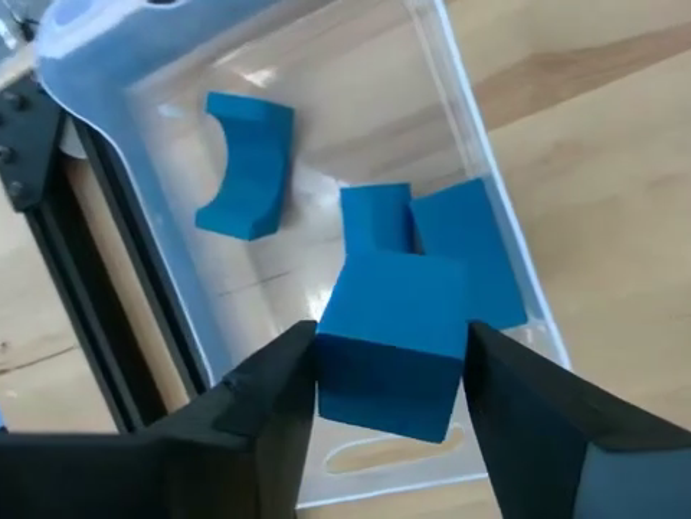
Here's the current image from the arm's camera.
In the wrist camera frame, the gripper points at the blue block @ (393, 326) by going up.
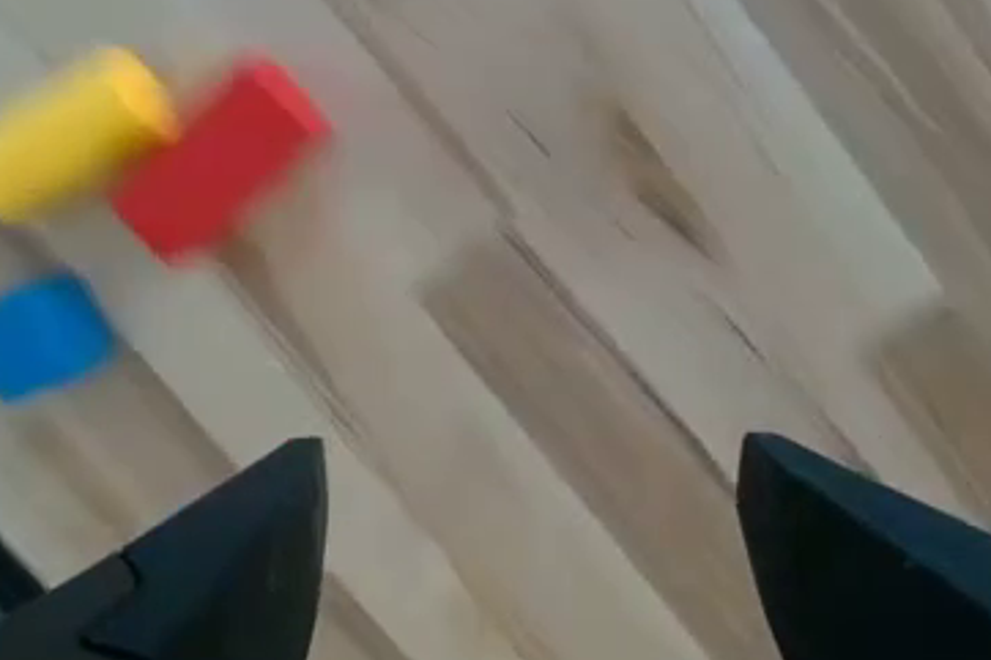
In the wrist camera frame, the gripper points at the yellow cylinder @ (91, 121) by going up.
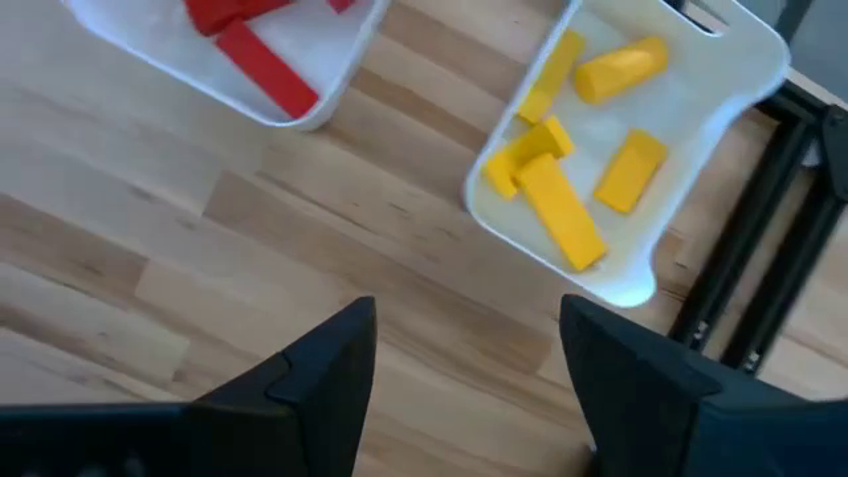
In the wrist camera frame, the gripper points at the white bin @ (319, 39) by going up.
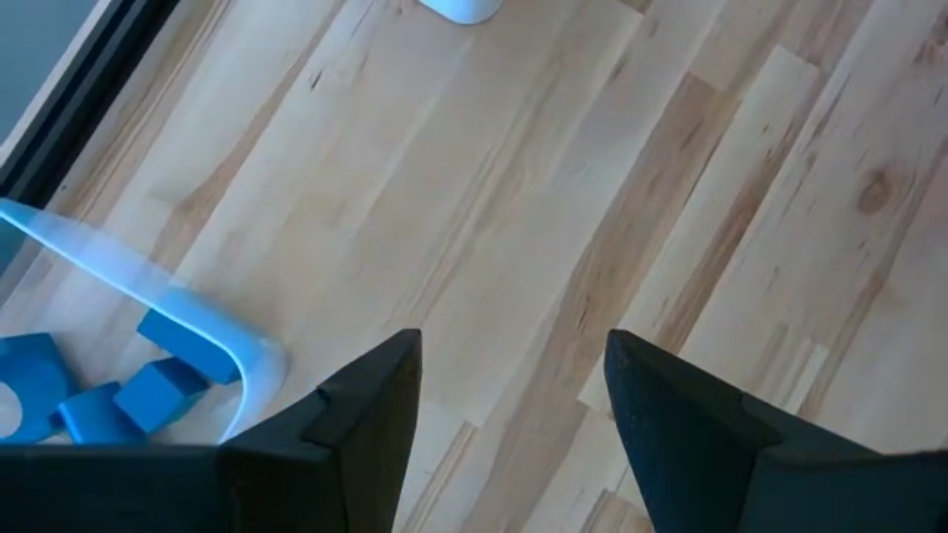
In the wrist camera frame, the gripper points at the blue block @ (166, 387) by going down.
